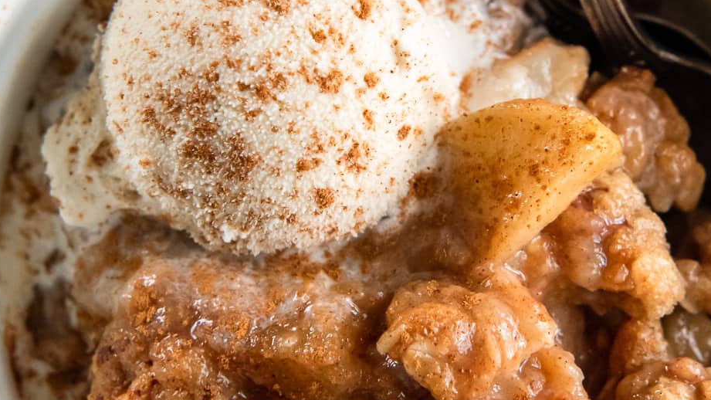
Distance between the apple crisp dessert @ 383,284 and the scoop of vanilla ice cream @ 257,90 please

0.028 meters.

